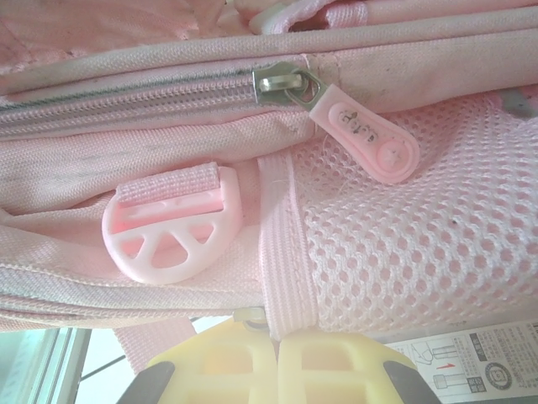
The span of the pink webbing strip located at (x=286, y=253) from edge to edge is 1.0 cm.
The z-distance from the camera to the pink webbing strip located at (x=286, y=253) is 7.5 cm.
